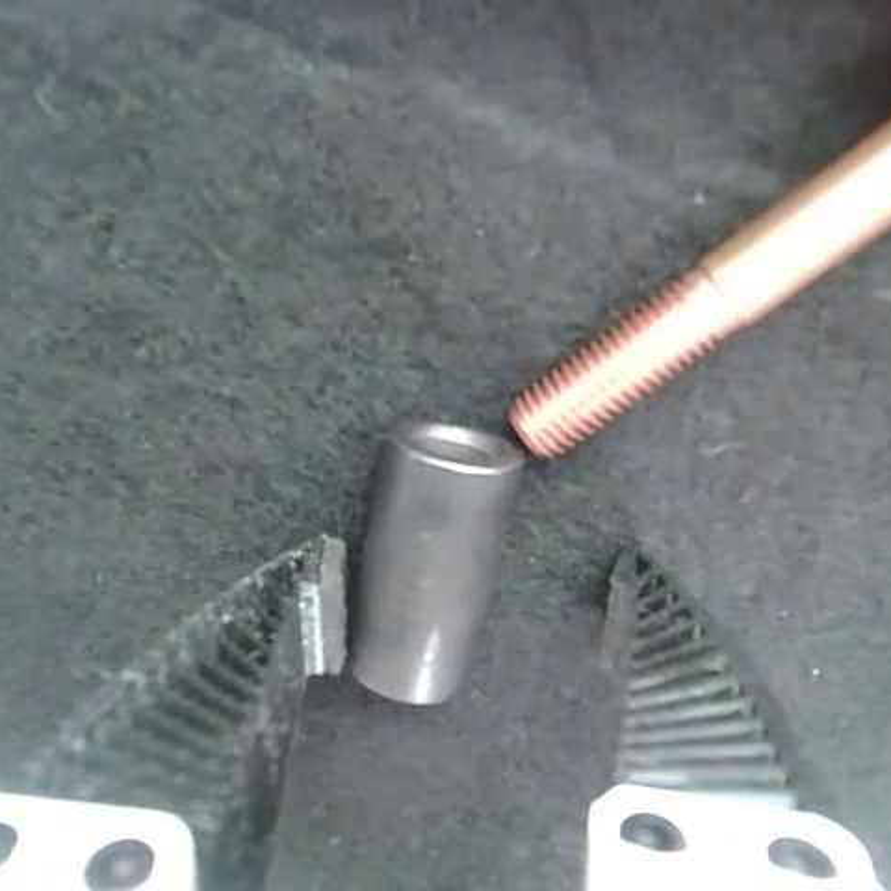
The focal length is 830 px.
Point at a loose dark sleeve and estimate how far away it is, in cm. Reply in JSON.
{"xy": [435, 557], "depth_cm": 11.1}
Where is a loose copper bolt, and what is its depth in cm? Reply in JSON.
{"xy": [726, 297], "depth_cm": 10.3}
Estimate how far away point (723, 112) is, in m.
0.106
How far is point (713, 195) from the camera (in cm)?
10.9
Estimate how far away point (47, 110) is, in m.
0.108
